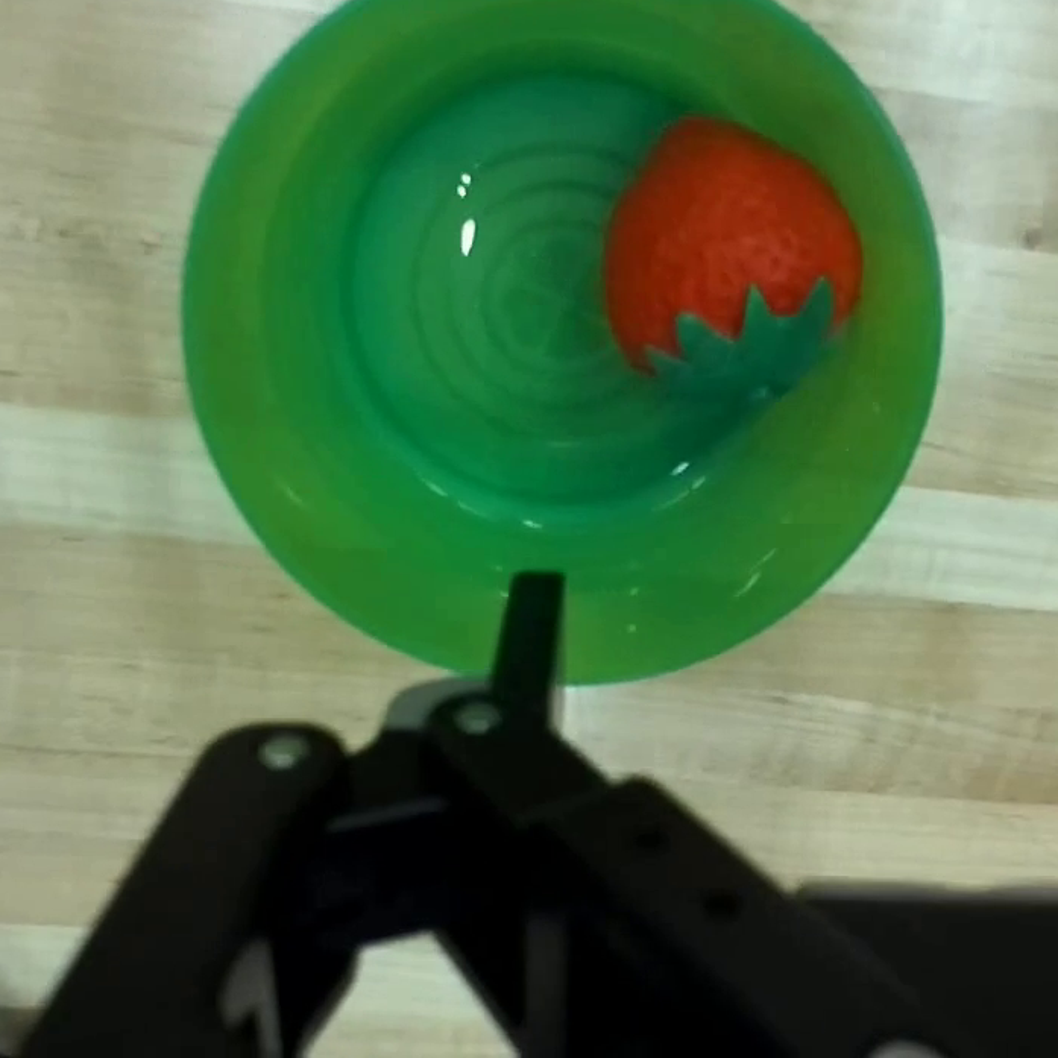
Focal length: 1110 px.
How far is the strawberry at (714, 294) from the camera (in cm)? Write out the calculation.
Real size ~ 4.4 cm
Opposite edges: (666, 382), (792, 155)
Size in pixels = sqrt((792 - 666)**2 + (382 - 155)**2) = 260 px
Depth = focal length * real size / size in pixels = 1110 * 4.4 / 260 = 18.8 cm
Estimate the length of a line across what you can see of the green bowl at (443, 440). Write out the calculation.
Real size ~ 12.8 cm
Opposite edges: (184, 324), (940, 324)
Size in pixels = 940 - 184 = 756 px
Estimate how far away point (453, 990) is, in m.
0.288
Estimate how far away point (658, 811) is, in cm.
9.4
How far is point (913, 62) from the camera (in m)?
0.209
